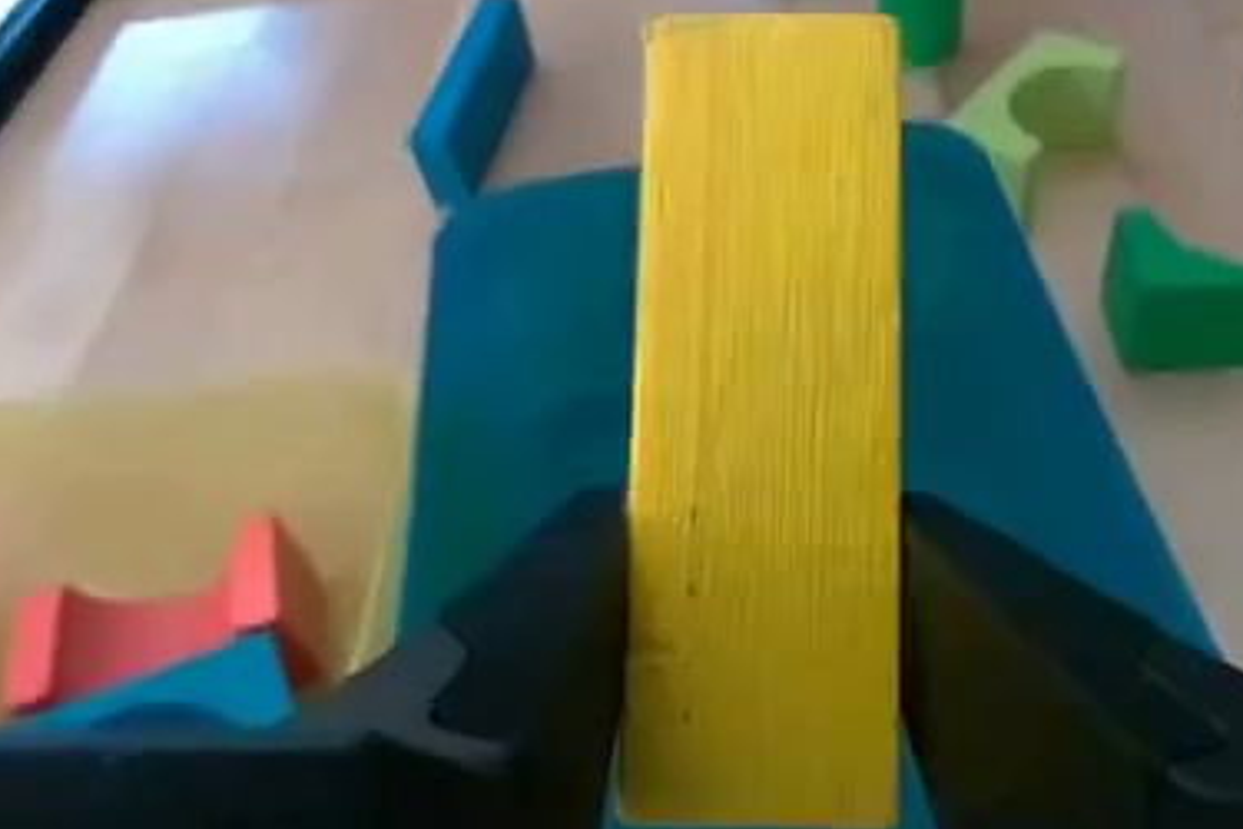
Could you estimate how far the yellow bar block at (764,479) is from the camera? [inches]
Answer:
3.8 in or so.
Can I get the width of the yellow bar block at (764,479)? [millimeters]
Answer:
Probably around 24 mm.
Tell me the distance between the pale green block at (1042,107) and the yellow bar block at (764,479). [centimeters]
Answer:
The distance is about 26.3 cm.
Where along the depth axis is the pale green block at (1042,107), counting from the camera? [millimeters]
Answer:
Approximately 320 mm.
